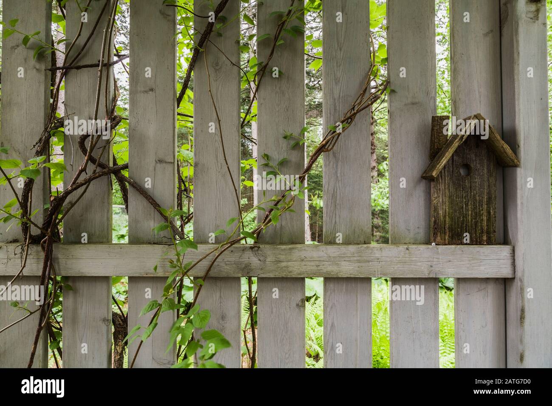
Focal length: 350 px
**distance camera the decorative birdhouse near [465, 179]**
Looks like 0.941m.

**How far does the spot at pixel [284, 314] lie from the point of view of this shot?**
The depth is 0.943m.

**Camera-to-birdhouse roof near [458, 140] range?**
Around 0.911m.

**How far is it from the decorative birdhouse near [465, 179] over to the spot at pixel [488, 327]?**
About 0.404m, straight-line.

